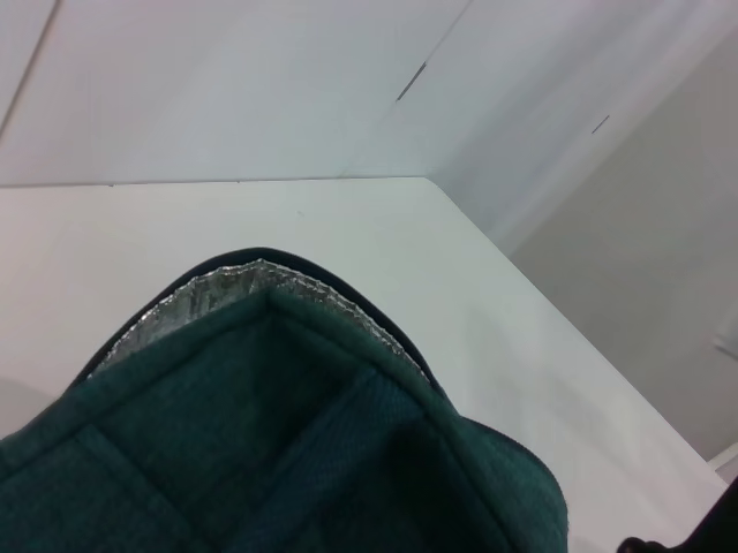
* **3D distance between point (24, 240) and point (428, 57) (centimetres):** 39.1
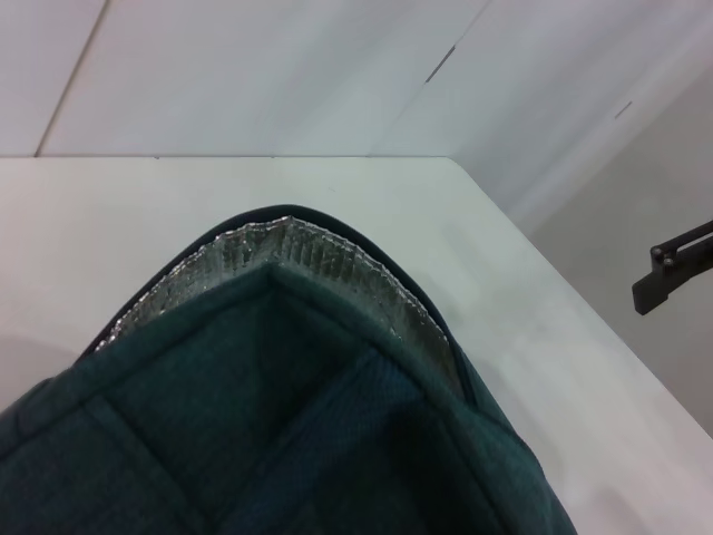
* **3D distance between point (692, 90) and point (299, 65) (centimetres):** 115.9
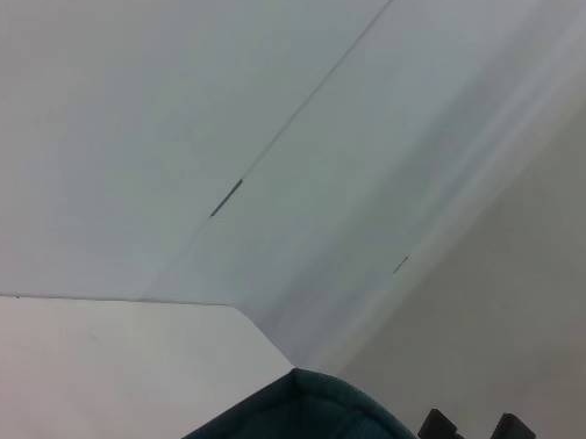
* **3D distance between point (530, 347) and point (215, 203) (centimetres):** 108.2
